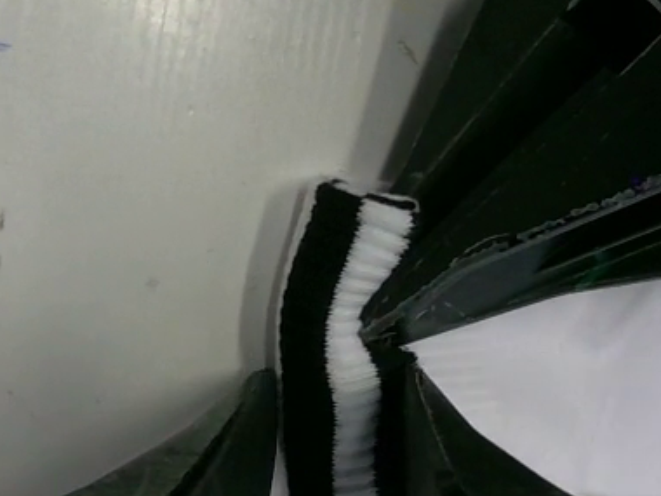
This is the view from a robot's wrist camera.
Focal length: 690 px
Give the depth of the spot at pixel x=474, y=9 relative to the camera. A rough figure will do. 16 cm
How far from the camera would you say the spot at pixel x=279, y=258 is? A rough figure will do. 15 cm
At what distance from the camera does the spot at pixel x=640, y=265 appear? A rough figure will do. 14 cm
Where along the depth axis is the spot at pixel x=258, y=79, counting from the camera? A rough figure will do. 14 cm
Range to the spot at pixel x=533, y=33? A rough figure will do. 12 cm
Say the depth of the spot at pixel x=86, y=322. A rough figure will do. 13 cm
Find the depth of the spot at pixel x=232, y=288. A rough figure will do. 14 cm
